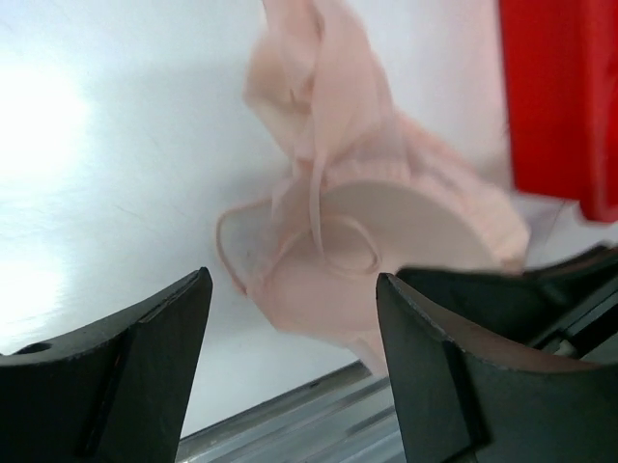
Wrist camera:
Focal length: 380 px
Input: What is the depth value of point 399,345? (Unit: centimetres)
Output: It's 11.5 cm away.
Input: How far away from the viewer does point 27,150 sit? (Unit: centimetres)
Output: 18.5 cm or so.
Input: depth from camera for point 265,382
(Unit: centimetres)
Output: I'd say 26.5 cm.
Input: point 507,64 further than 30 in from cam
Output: No.
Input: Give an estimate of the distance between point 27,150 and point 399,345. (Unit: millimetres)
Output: Just about 196 mm.
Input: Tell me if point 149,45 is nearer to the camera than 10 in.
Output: Yes.
